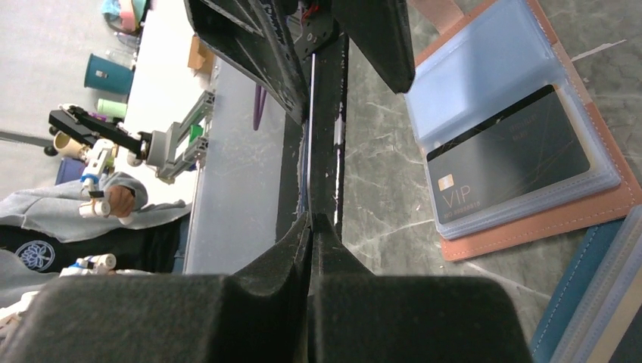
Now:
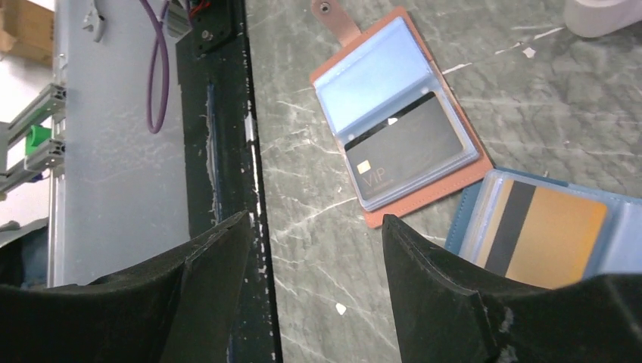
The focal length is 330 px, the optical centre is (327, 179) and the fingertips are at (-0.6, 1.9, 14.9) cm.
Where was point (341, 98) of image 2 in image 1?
[429, 98]
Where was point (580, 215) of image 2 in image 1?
out of view
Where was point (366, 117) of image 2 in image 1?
[456, 120]
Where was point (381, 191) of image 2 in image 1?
[463, 216]
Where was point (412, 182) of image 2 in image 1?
[508, 209]
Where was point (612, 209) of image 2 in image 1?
out of view
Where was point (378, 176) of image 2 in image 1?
[461, 195]
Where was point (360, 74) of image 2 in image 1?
[455, 68]
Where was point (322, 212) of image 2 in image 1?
[396, 232]
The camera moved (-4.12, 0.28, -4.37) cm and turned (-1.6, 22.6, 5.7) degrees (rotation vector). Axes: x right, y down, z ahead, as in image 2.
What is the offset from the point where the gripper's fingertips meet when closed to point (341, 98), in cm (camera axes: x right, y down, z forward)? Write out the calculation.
In image 1: (429, 98)
Lens distortion: small
Corrected for the turn = (429, 98) rotated by (1.6, -22.6, -5.7) degrees = (287, 88)
Shift in x = 287 - 341 = -54 px
Pixels from centre = 287 - 327 = -40 px
Depth = (focal length × move right - pixels from centre × move ahead) / shift = (330 × (-4.12) - (-40) × (-4.37)) / (-54) = (-1359.6 - 174.8) / (-54) = -1534.4 / (-54) = 28.4 cm
Right of the camera = (x - centre x) × depth / focal length = (341 - 327) × 28.4 / 330 = 1.2 cm
Down from the camera = (y - centre y) × depth / focal length = (98 - 179) × 28.4 / 330 = -7.0 cm
Offset = (right, down, depth) - fingertips = (1.2, -7.0, 28.4) - (-0.6, 1.9, 14.9) = (1.8, -8.9, 13.5) cm
Between the fingers? no
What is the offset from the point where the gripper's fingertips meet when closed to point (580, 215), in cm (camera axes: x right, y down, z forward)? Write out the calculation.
In image 1: out of view, so can't triangulate
Depth ≈ 19.0 cm
Right of the camera ≈ 14.8 cm
Down from the camera ≈ 2.1 cm
Offset = (right, down, depth) - fingertips = (14.8, 2.1, 19.0) - (-0.6, 1.9, 14.9) = (15.4, 0.2, 4.1) cm
Between the fingers? no
